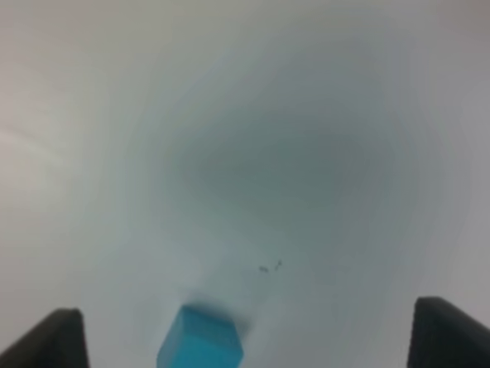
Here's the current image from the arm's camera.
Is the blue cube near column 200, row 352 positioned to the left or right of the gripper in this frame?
Left
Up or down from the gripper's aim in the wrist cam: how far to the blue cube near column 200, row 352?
0.12 m down
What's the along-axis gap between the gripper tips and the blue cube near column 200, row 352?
~0.14 m
